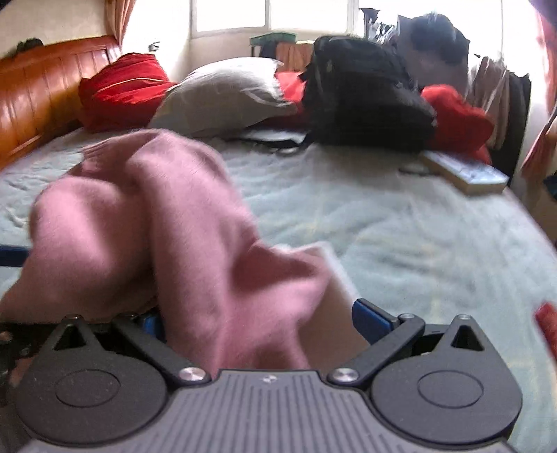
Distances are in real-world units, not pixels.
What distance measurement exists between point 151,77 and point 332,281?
132.5 cm

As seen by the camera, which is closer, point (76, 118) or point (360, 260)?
point (360, 260)

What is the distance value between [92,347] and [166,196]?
0.273 feet

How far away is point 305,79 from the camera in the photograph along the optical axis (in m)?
0.609

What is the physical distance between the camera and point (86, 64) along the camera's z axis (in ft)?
3.203

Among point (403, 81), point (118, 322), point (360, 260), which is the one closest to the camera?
point (118, 322)

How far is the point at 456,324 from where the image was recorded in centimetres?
7.4

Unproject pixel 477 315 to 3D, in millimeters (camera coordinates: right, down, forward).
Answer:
(234, 87, 211)

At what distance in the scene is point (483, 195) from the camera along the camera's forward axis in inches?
18.31

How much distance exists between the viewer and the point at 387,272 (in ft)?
0.865

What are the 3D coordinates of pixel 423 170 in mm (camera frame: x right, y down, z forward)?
(371, -164, 530)

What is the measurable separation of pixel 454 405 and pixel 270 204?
351 millimetres

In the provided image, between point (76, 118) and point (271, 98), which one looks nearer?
point (271, 98)

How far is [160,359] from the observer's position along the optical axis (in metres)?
0.062

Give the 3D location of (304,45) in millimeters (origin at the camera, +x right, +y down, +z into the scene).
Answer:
(246, -1356, 1430)

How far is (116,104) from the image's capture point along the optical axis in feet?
2.609

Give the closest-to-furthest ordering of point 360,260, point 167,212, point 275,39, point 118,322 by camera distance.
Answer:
point 118,322
point 167,212
point 360,260
point 275,39

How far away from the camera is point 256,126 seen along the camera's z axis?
2.354 feet

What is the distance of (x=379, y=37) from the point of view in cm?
123.3

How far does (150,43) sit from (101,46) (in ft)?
2.103

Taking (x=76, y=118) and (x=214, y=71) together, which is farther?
(x=76, y=118)

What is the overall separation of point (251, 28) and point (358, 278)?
2661mm

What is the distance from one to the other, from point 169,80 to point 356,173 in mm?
1192
